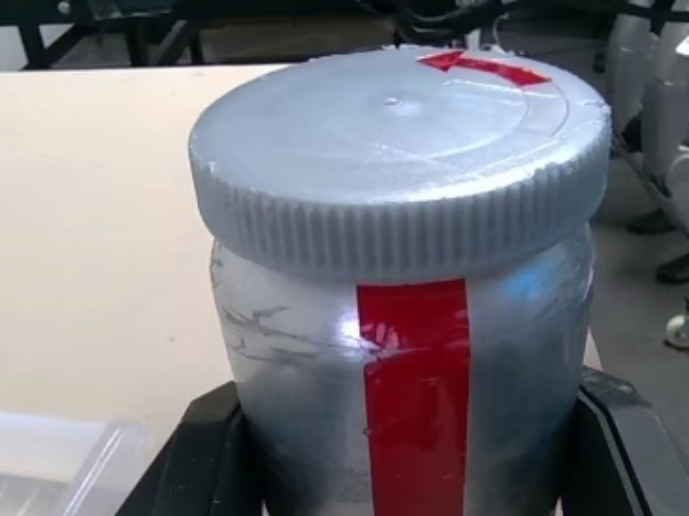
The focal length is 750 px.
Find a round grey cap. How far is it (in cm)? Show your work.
Location: (409, 164)
Endpoints: (192, 164), (607, 164)
Apparent size = 607 - 192 = 415 px
True size: about 4.6 cm
Distance = focal length * true size / apparent size = 750 * 4.6 / 415 = 8.3 cm
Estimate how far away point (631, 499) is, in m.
0.087
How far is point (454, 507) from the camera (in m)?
0.096
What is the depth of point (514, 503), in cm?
10.1
